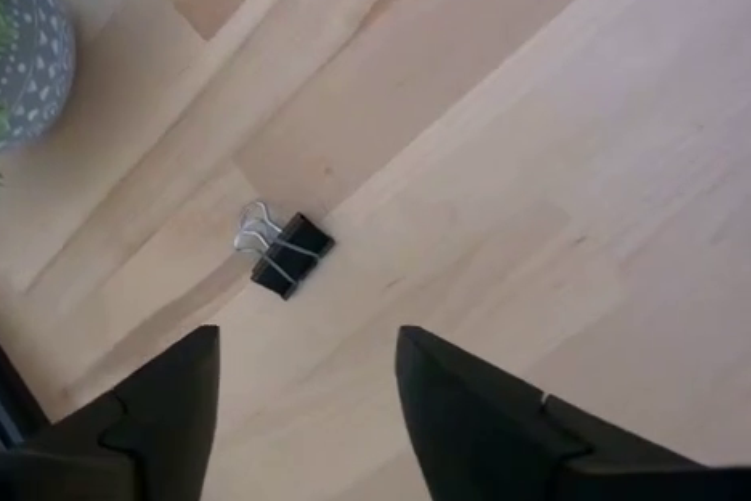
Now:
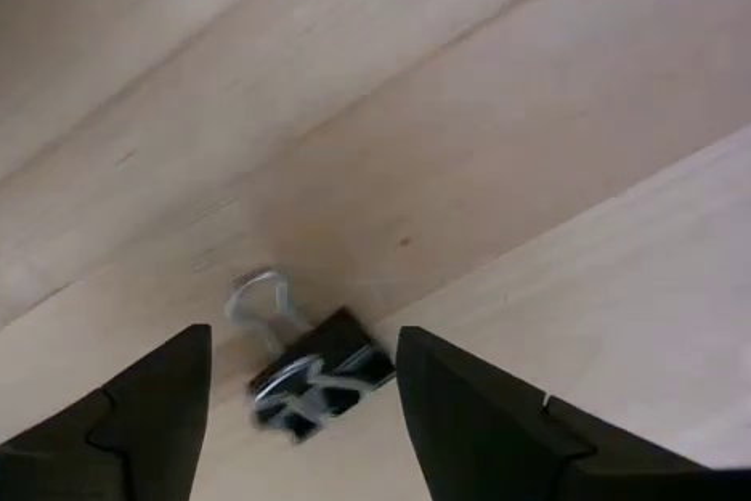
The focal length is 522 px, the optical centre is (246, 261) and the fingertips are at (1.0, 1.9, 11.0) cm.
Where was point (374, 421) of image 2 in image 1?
[332, 281]
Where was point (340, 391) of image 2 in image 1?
[305, 258]
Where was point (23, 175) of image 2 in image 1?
[129, 177]
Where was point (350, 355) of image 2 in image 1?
[307, 238]
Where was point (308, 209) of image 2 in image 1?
[272, 164]
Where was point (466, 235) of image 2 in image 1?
[359, 159]
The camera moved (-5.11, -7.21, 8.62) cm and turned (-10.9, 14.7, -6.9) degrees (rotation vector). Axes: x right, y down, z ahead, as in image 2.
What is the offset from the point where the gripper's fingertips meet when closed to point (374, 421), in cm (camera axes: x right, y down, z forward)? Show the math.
Match in image 1: (332, 281)
Lens distortion: small
Without the rotation = (332, 281) rotated by (10.9, -14.7, 6.9) degrees = (200, 183)
Disparity in y = 183 - 421 = -238 px
Pixels from centre = 183 - 261 = -78 px
Depth = (focal length · move down - pixels from centre · move ahead) / disparity = (522 · (-7.21) - (-78) · 8.62) / (-238) = (-3763.62 - (-672.36)) / (-238) = -3091.26 / (-238) = 13.0 cm
Right of the camera = (x - centre x) · depth / focal length = (374 - 246) · 13.0 / 522 = 3.2 cm
Down from the camera = (y - centre y) · depth / focal length = (421 - 261) · 13.0 / 522 = 4.0 cm
From the fingertips = (right, down, depth) - fingertips = (3.2, 4.0, 13.0) - (1.0, 1.9, 11.0) = (2.2, 2.1, 2.0) cm
Between the fingers? no
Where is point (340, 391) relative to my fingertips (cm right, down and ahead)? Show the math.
Match in image 1: (305, 258)
Lens distortion: small
Without the rotation = (305, 258) rotated by (10.9, -14.7, 6.9) degrees = (176, 156)
Disparity in y = 156 - 391 = -235 px
Pixels from centre = 156 - 261 = -105 px
Depth = (focal length · move down - pixels from centre · move ahead) / disparity = (522 · (-7.21) - (-105) · 8.62) / (-235) = (-3763.62 - (-905.1)) / (-235) = -2858.52 / (-235) = 12.2 cm
Right of the camera = (x - centre x) · depth / focal length = (340 - 246) · 12.2 / 522 = 2.2 cm
Down from the camera = (y - centre y) · depth / focal length = (391 - 261) · 12.2 / 522 = 3.0 cm
From the fingertips = (right, down, depth) - fingertips = (2.2, 3.0, 12.2) - (1.0, 1.9, 11.0) = (1.2, 1.1, 1.2) cm
Between the fingers? maybe
